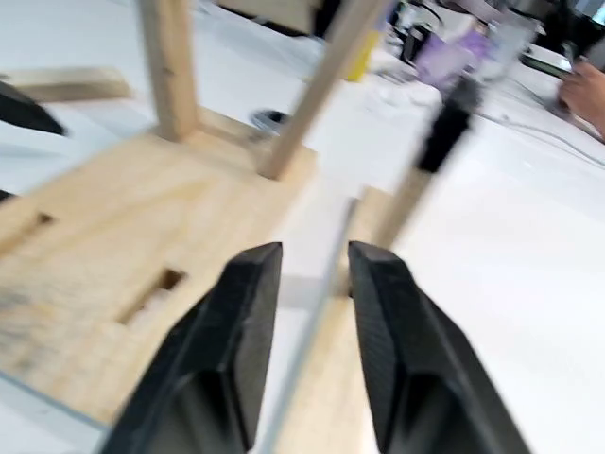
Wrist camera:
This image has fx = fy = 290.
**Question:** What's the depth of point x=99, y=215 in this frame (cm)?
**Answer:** Point x=99, y=215 is at a depth of 17.4 centimeters.

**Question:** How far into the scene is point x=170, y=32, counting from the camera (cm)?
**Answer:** In this image, the depth of point x=170, y=32 is roughly 19.7 centimeters.

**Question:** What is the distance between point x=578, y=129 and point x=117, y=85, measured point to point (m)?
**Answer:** Measured in 3D, the distance from point x=578, y=129 to point x=117, y=85 is 0.892 meters.

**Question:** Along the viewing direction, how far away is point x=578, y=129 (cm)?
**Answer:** The estimated depth of point x=578, y=129 from the camera is 64.4 centimeters.

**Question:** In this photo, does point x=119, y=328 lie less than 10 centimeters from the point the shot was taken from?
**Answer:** no

